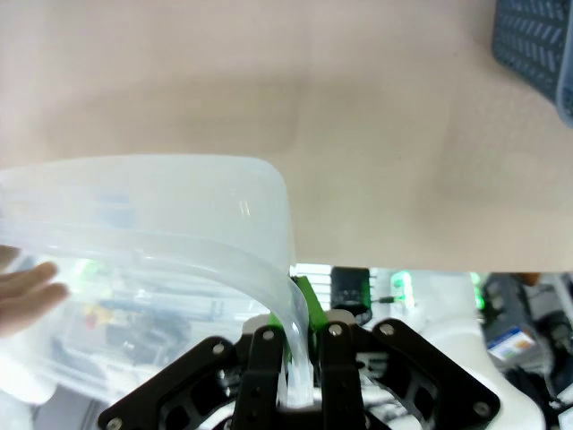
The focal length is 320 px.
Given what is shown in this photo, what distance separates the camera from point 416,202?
343 millimetres

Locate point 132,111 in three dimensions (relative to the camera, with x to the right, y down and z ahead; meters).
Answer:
(-0.166, -0.119, 0.310)

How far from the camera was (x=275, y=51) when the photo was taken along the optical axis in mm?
262

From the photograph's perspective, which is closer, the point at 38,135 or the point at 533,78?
the point at 533,78

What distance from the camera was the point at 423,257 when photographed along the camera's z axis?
1.294ft

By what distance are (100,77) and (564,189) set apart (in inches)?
22.04

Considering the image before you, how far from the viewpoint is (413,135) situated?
0.971 ft

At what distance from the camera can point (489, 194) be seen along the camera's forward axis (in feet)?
1.06

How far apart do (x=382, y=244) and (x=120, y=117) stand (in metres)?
0.34

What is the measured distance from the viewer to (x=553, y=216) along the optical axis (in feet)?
1.07

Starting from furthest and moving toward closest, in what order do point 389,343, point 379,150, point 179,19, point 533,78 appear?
point 379,150
point 179,19
point 533,78
point 389,343

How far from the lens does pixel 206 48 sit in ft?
0.87

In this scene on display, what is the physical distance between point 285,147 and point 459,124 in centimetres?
17.8

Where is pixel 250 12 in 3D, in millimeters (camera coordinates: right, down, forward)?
(-32, -181, 240)

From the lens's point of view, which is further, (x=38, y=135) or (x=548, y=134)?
(x=38, y=135)

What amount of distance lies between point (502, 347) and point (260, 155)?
1.59 meters

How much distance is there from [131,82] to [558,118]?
0.46 m

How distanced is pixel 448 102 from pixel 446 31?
0.227 feet

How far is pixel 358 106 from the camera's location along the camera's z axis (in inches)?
11.26

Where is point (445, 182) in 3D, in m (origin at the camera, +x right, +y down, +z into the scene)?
(0.172, -0.043, 0.323)

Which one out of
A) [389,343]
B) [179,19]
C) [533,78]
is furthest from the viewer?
[179,19]

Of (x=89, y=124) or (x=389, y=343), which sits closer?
(x=389, y=343)

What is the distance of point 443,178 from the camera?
1.051 ft
